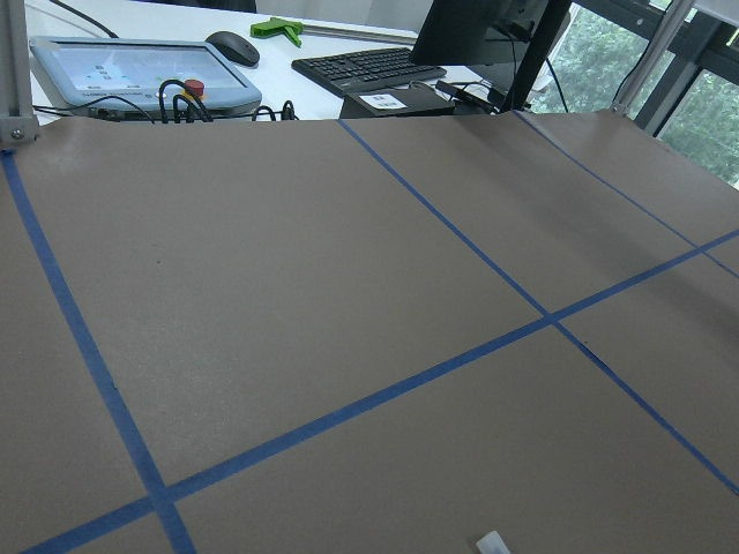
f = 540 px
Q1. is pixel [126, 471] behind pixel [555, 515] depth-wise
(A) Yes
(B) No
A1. B

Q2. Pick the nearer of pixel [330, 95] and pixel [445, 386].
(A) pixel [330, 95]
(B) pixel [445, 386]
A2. B

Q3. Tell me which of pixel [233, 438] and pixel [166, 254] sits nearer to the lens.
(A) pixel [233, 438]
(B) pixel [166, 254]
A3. A

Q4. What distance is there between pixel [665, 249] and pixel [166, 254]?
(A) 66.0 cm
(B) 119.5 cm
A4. A

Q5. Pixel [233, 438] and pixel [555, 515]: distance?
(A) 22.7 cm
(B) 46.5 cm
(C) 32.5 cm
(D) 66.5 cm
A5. A

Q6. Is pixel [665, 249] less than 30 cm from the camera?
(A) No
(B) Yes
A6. A

